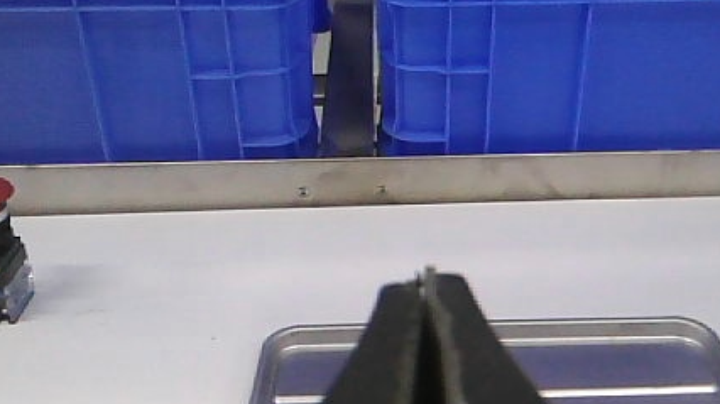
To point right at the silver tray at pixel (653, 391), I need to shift 116 mm to the right and 196 mm down.
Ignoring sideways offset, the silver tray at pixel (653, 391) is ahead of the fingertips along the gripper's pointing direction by 231 mm.
